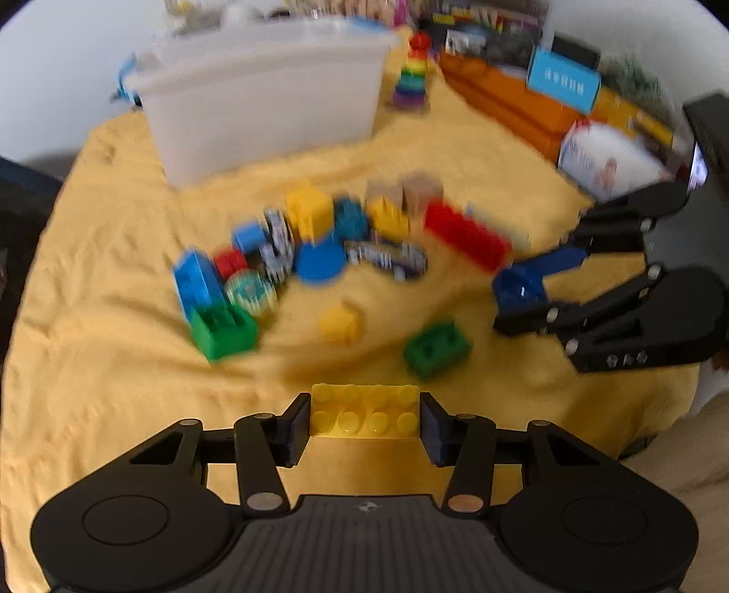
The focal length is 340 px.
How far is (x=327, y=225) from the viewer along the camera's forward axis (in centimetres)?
22.8

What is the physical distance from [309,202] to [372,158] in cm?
14.4

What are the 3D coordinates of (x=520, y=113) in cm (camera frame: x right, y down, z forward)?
(22.2, -30.1, 38.2)

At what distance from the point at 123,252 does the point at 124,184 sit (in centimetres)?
12.1

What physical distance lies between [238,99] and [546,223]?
303 mm

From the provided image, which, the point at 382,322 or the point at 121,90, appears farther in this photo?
the point at 121,90

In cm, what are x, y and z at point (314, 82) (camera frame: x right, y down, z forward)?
(-4.6, -22.4, 25.5)

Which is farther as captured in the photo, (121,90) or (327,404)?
(121,90)

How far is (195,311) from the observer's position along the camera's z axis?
6.82 inches

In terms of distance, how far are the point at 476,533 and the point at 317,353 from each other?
149mm

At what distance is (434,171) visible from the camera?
1.029ft

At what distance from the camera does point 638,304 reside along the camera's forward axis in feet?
0.404

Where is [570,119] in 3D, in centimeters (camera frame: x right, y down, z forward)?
(27.1, -26.9, 32.7)

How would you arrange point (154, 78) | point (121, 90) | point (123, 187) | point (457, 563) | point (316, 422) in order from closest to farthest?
point (457, 563) < point (316, 422) < point (154, 78) < point (123, 187) < point (121, 90)

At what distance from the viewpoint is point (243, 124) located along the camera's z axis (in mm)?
261

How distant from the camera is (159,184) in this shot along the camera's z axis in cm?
27.8

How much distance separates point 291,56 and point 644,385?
383 millimetres

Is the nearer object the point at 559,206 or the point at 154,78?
the point at 154,78

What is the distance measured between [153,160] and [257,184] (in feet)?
0.507

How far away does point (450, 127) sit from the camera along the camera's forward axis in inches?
15.24

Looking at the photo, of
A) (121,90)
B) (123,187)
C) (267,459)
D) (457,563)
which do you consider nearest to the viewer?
(457,563)

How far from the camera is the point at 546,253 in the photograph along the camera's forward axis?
193 millimetres

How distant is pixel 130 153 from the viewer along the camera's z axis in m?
0.311
